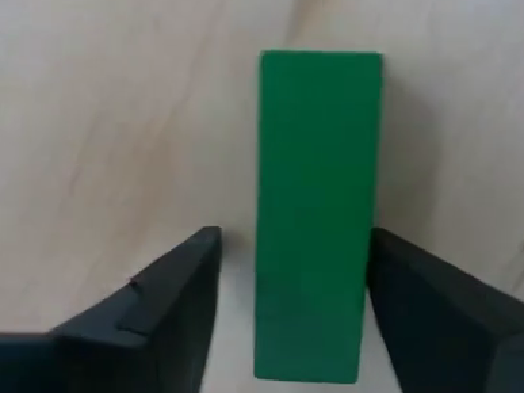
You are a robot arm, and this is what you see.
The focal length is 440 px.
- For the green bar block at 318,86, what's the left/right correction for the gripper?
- 0.1 cm to the right.
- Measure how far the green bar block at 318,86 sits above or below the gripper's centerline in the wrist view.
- 4.3 cm up.
